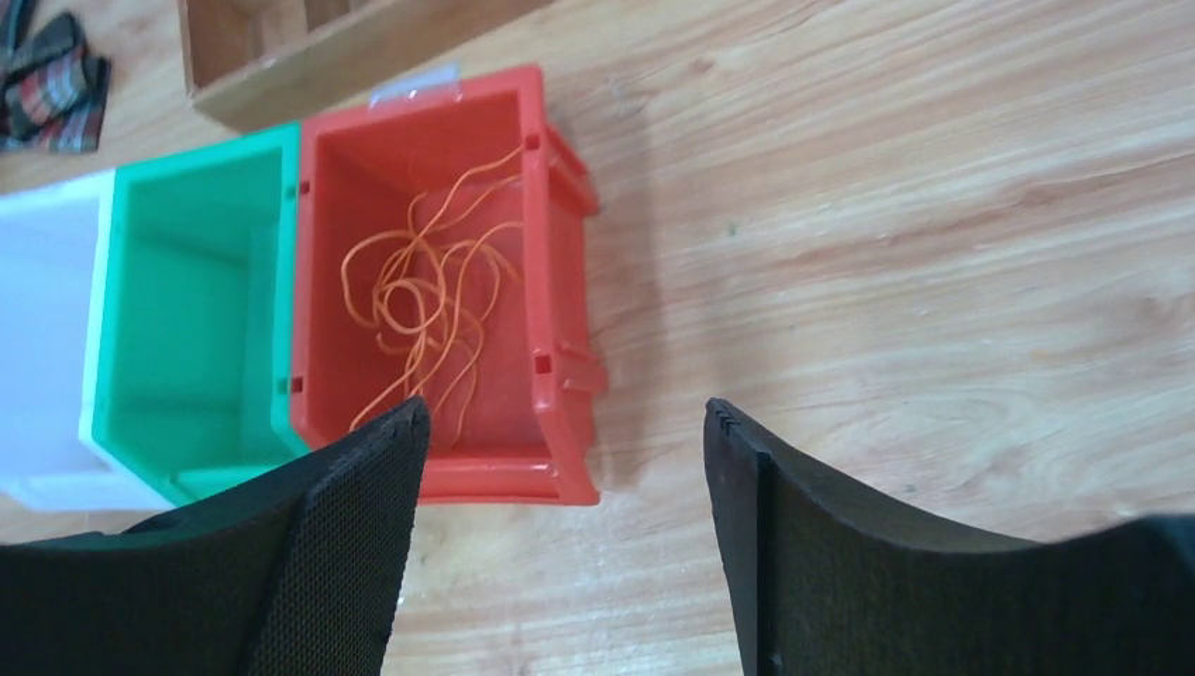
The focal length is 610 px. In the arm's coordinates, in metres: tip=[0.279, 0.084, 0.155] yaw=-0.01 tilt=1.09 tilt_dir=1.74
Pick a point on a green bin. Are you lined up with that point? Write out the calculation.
Green bin: at (192, 376)
Spot straight below the gripper: (678, 431)
Offset right in the image: about -0.263 m
Offset up in the image: about 0.031 m
Image right, in the arm's axes = (cos(yaw), sin(yaw)) = (cos(-0.01), sin(-0.01)) = (1.000, -0.010)
Image up, in the arm's axes = (-sin(yaw), cos(yaw)) = (0.010, 1.000)
Move = offset right * image right + offset up * image up = -0.263 * (1.000, -0.010) + 0.031 * (0.010, 1.000) = (-0.263, 0.034) m
New position = tip + move = (0.279, 0.084) + (-0.263, 0.034) = (0.016, 0.118) m
Distance to move = sqrt((-0.263)^2 + 0.034^2) = 0.265 m
Lined up (within 0.02 m)? 0.265 >= 0.02, so no
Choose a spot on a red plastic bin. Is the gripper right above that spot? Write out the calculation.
Red plastic bin: at (392, 151)
Spot straight below the gripper: (678, 431)
Offset right in the image: about -0.123 m
Offset up in the image: about 0.133 m
Image right, in the arm's axes = (cos(yaw), sin(yaw)) = (cos(-0.01), sin(-0.01)) = (1.000, -0.010)
Image up, in the arm's axes = (-sin(yaw), cos(yaw)) = (0.010, 1.000)
Move = offset right * image right + offset up * image up = -0.123 * (1.000, -0.010) + 0.133 * (0.010, 1.000) = (-0.122, 0.134) m
New position = tip + move = (0.279, 0.084) + (-0.122, 0.134) = (0.157, 0.218) m
Distance to move = sqrt((-0.122)^2 + 0.134^2) = 0.181 m
Lined up (within 0.02 m)? 0.181 >= 0.02, so no
